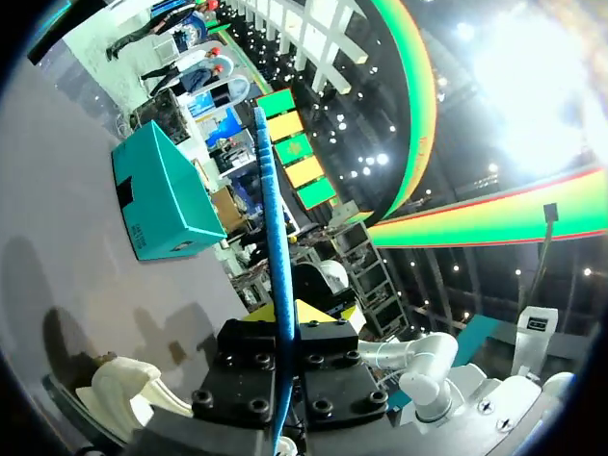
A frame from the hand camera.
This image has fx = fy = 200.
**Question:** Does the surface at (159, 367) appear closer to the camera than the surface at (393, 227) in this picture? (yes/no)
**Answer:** Yes.

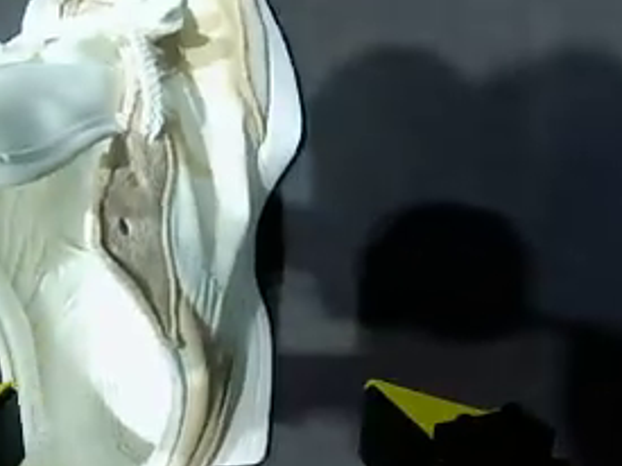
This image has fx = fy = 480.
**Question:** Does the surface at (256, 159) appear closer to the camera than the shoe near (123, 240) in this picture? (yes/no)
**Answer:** No.

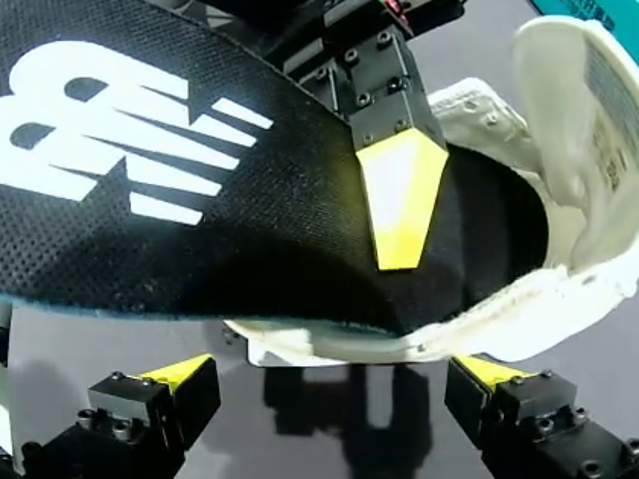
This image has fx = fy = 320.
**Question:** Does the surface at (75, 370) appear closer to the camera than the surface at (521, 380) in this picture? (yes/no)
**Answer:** No.

